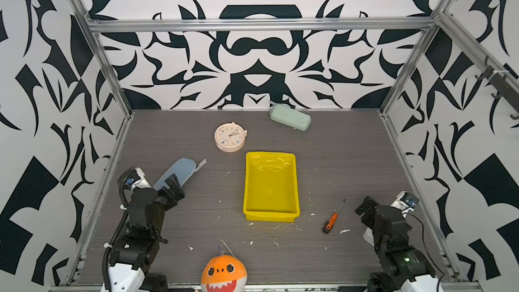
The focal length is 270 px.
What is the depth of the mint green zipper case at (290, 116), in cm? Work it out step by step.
True size ≈ 19.4 cm
Opposite edges: (270, 107), (310, 125)
Apparent size = sqrt((310 - 270)^2 + (125 - 107)^2) = 44 px
Depth = focal length * true size / apparent size = 270 * 19.4 / 44 = 119.0 cm
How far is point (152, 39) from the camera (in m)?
1.012
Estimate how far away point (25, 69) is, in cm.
70.8
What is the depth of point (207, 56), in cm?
107.6
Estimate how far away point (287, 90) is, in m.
1.199
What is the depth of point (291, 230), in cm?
89.0
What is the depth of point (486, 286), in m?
0.761
